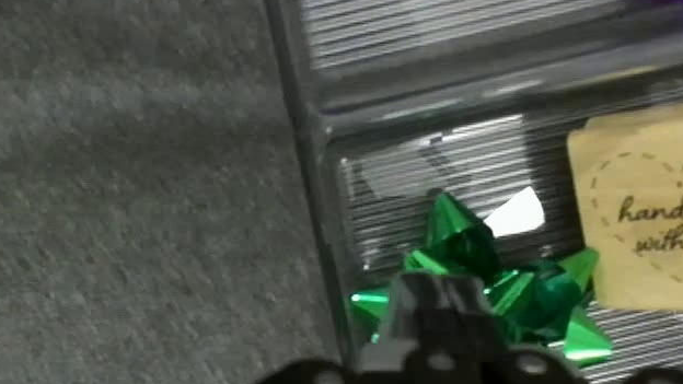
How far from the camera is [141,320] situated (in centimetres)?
23.1

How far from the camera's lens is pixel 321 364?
123mm

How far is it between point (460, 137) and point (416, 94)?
0.058 feet

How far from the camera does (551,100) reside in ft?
0.765

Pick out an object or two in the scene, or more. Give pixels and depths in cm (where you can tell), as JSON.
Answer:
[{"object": "green ribbon bow", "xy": [546, 300], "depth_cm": 21.0}, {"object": "clear case", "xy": [285, 55]}]

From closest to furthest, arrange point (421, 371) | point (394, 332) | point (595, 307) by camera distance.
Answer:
point (421, 371), point (394, 332), point (595, 307)

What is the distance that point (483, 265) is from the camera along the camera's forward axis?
0.223 metres

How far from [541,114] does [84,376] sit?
152 mm

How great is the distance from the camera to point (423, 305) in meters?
0.152

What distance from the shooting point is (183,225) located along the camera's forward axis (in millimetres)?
228

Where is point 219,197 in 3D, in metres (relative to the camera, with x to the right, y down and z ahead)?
(-0.035, 0.002, 0.228)

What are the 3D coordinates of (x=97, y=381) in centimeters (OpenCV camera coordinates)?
(-7.2, 5.6, 22.9)

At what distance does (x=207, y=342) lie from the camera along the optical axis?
233 millimetres

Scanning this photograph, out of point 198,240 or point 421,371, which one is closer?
point 421,371

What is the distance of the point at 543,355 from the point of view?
0.420 ft

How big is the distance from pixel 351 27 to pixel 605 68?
71 millimetres

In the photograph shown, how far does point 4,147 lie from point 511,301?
144 mm

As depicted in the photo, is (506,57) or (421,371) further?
(506,57)
